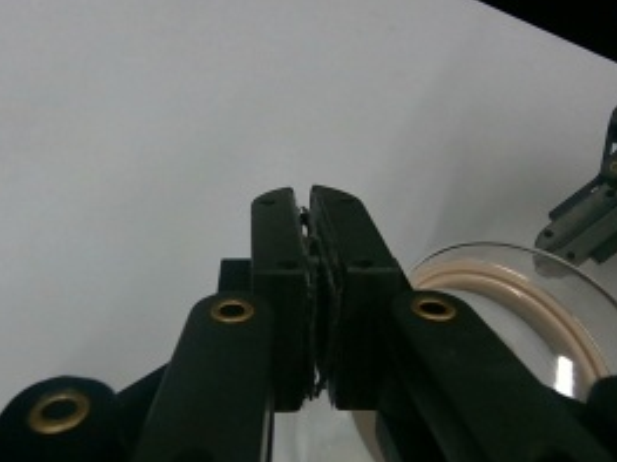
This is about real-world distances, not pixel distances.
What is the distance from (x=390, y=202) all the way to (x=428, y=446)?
247 mm

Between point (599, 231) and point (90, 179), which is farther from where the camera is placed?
point (90, 179)

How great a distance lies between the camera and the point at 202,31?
0.35 m

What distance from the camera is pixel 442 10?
0.45m

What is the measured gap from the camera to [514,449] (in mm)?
51

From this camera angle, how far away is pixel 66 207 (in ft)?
0.81

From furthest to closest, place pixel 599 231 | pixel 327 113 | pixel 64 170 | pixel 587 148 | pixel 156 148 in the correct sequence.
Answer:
pixel 587 148 > pixel 327 113 > pixel 156 148 > pixel 64 170 > pixel 599 231

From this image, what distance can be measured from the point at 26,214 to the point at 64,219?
0.02m

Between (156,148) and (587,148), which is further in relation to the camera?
(587,148)

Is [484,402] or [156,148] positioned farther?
[156,148]

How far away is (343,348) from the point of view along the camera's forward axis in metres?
0.08

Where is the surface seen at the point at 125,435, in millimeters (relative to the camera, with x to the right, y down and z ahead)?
(-22, 24, 57)

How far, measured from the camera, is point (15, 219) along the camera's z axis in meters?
0.23

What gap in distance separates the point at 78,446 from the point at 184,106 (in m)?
0.28

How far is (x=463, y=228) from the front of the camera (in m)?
0.31

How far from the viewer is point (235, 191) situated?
28.4cm

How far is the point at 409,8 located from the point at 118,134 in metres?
0.28

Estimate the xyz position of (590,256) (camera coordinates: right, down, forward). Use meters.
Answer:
(0.114, 0.011, 0.217)

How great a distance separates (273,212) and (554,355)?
4.53 inches

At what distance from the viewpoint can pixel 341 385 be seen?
3.33 inches

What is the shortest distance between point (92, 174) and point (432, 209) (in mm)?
198

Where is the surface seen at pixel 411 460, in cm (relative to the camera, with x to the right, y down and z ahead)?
(1.4, 3.1, 7.0)

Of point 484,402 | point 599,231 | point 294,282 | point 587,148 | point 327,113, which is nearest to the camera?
point 484,402
